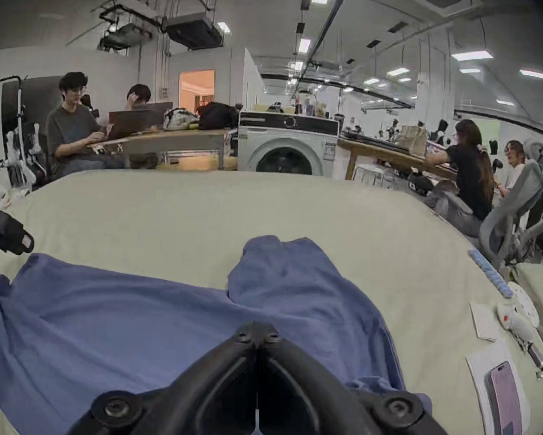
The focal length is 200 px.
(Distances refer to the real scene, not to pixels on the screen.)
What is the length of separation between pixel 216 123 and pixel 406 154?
1202 mm

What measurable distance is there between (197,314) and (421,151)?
4.979 feet

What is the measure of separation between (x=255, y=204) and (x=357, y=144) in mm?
878

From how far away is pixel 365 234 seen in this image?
458 mm

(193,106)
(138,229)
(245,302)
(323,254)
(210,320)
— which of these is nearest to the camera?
(210,320)

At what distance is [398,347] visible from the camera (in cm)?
19.3

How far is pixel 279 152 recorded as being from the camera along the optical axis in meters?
1.192

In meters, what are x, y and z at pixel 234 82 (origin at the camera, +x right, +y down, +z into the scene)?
(-0.962, -3.898, 4.989)

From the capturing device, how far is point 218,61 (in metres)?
4.623

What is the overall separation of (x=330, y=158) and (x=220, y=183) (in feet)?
2.448

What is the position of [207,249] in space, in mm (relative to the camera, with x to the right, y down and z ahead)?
(-113, 56, 343)

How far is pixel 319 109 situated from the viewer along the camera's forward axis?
1179 millimetres

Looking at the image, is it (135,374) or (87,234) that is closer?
(135,374)

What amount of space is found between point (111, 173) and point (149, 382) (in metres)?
1.109

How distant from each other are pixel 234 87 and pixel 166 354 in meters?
6.320

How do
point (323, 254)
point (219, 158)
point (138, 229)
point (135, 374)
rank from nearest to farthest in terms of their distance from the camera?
point (135, 374) → point (323, 254) → point (138, 229) → point (219, 158)

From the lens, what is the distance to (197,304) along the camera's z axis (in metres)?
0.205

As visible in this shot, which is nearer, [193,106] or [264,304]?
[264,304]

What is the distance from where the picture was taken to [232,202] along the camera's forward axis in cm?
55.5

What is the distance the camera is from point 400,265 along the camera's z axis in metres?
0.354

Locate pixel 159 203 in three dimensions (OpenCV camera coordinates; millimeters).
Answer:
(-310, -43, 510)

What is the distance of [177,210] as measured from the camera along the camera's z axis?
480mm

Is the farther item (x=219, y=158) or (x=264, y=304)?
(x=219, y=158)
